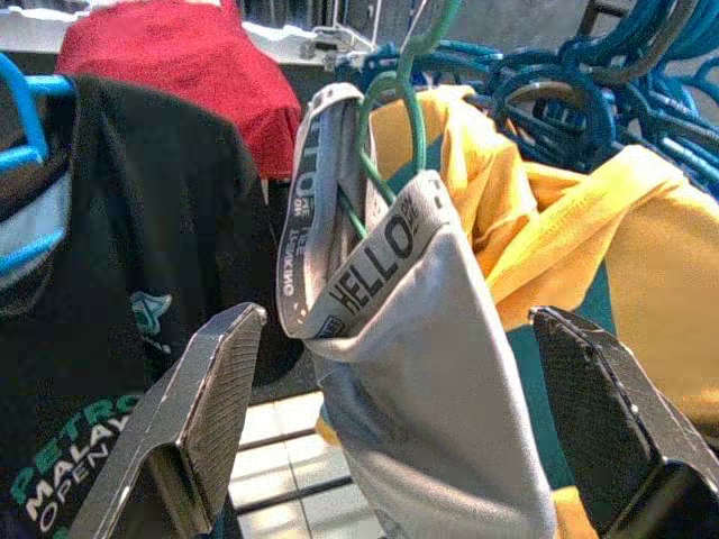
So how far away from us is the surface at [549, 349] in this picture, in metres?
0.102 metres.
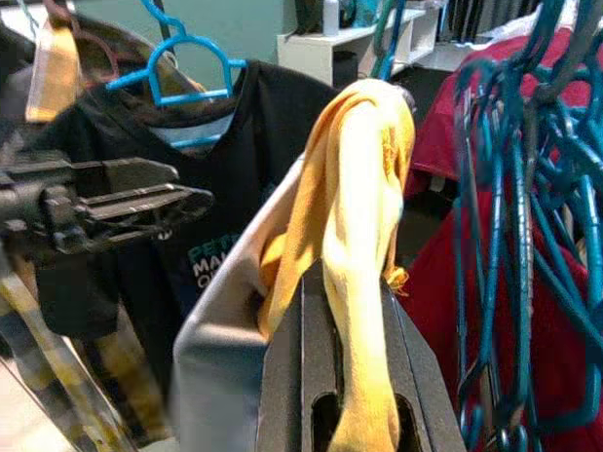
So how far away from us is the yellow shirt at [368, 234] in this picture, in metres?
0.082 metres.
